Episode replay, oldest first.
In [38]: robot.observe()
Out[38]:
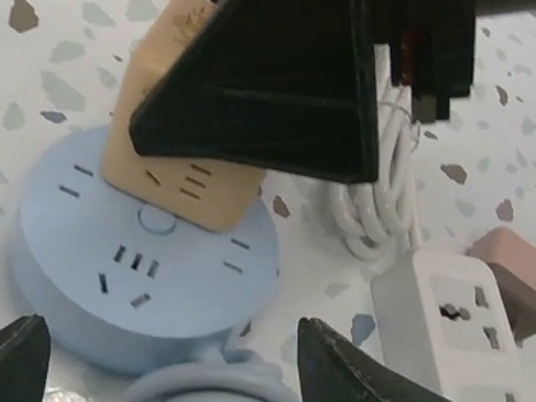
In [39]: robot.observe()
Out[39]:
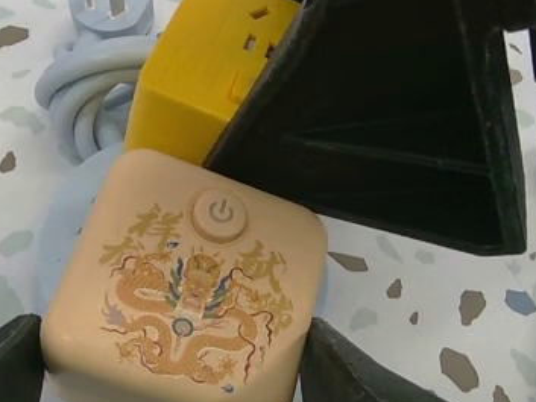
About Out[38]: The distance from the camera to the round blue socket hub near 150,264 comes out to 19.9 cm.
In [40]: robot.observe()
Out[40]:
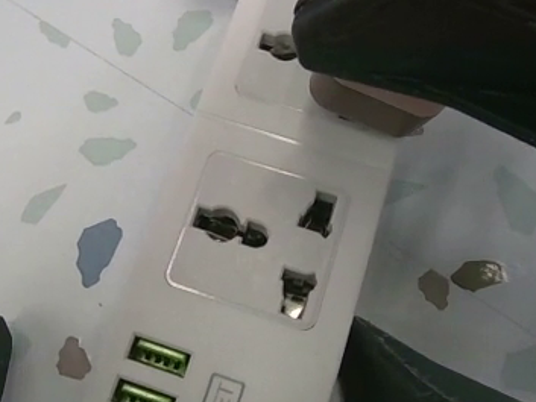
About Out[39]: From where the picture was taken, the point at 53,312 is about 11.8 cm away.
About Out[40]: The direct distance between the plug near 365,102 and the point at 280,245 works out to 3.6 cm.
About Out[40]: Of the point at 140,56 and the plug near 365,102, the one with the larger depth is the point at 140,56.
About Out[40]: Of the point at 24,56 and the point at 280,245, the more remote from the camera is the point at 24,56.
